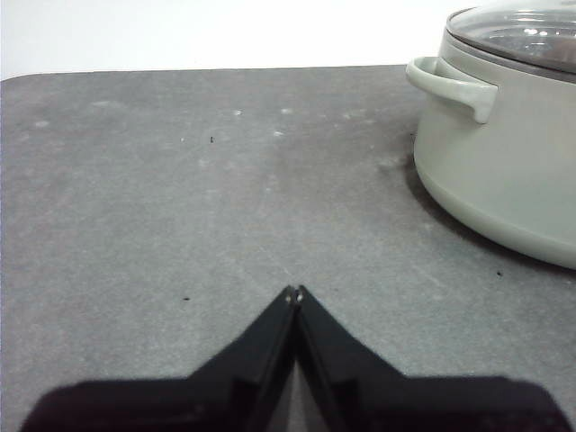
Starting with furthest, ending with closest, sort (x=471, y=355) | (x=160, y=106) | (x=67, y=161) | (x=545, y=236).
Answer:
(x=160, y=106)
(x=67, y=161)
(x=545, y=236)
(x=471, y=355)

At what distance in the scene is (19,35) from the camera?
0.638 m

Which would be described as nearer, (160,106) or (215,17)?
(160,106)

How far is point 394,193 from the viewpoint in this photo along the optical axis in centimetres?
38.0

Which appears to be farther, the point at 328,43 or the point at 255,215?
the point at 328,43

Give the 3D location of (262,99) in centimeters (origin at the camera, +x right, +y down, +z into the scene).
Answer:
(-4.6, -16.6, 57.9)

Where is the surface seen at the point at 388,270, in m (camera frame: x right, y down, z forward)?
(0.068, 0.039, 0.295)

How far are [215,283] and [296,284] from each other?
0.183 feet

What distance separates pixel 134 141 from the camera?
464mm

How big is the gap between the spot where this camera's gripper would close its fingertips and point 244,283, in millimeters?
155

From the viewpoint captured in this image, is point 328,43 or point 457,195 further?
point 328,43

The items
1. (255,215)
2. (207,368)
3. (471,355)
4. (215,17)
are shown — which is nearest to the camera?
(207,368)

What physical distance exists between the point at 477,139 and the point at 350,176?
14.4cm

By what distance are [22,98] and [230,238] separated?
459mm

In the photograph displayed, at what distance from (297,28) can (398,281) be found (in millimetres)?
531

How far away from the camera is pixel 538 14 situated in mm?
377

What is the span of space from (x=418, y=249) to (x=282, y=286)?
0.112 meters

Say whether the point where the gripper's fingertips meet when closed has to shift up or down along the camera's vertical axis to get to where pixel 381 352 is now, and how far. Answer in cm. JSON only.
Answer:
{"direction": "down", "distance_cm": 5.2}

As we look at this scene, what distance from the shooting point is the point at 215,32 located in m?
0.667

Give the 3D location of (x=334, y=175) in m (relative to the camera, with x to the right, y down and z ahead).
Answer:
(0.039, -0.041, 0.406)

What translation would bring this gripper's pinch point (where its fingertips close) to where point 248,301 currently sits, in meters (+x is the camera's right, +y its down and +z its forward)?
(-0.030, 0.029, 0.136)

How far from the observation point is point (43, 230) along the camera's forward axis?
12.91 inches

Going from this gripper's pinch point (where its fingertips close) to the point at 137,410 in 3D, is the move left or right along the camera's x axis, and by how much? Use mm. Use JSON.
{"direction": "left", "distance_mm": 20}

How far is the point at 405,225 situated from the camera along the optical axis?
1.113 ft

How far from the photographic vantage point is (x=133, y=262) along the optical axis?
29.9 cm

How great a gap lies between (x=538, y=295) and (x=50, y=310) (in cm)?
31.9

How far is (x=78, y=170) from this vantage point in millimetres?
407
